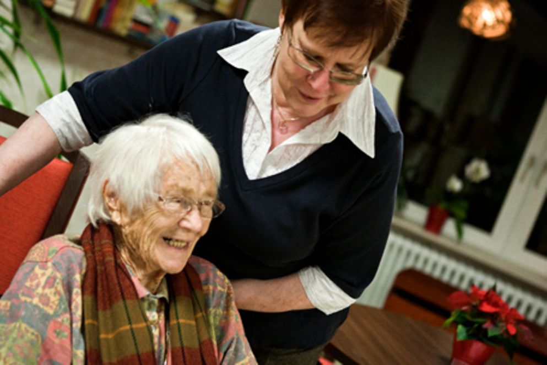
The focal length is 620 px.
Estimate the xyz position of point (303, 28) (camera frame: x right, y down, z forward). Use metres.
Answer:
(0.06, -0.32, 1.29)

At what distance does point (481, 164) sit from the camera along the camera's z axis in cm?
474

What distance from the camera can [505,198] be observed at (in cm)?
480

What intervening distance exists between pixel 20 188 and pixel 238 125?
61cm

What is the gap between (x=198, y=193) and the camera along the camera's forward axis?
4.33 ft

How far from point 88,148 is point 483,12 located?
9.41ft

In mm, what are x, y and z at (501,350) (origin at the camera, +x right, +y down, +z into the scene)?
(1257, 927, 3428)

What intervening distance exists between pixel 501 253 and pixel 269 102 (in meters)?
3.83

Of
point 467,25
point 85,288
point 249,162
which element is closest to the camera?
point 85,288

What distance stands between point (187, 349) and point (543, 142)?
4.05 metres

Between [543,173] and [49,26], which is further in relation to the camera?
[543,173]

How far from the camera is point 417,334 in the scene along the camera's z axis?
2725mm

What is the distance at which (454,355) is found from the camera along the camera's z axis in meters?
2.37

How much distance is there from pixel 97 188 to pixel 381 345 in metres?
1.47

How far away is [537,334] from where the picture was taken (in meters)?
3.79

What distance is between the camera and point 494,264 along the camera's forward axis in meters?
4.50

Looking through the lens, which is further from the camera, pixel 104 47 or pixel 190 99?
pixel 104 47

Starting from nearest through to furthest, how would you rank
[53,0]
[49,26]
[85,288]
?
[85,288] < [49,26] < [53,0]

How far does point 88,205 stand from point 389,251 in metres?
3.65

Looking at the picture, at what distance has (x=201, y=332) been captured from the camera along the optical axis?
4.59ft

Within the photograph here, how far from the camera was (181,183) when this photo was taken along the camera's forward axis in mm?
1299

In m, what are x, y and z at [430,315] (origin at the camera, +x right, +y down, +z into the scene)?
(1.09, 0.92, 4.30)
